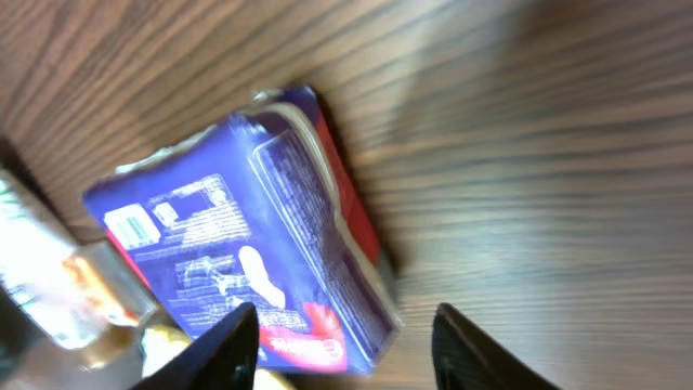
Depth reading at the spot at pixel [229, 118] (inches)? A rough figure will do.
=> Approx. 5 inches.
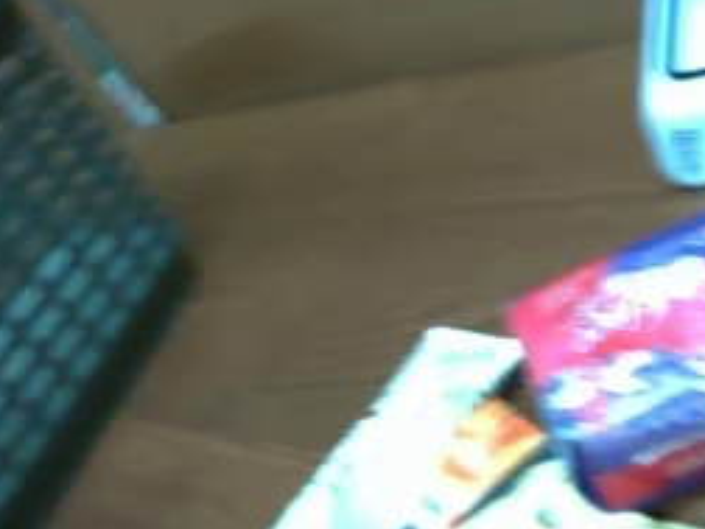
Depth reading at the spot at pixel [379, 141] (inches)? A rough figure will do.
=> Approx. 31 inches.
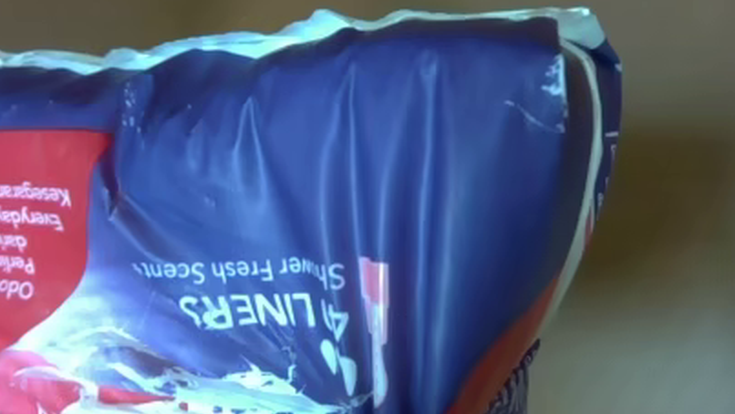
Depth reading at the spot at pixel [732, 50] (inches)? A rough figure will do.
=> Approx. 8 inches.
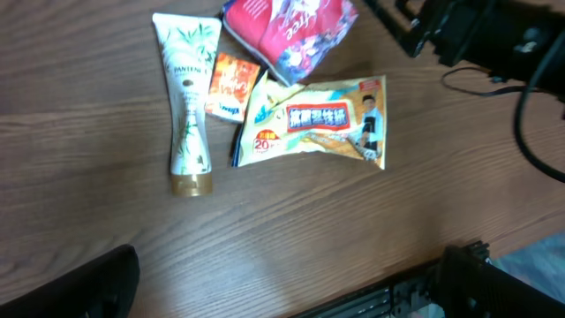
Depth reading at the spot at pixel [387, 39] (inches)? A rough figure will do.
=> Approx. 18 inches.
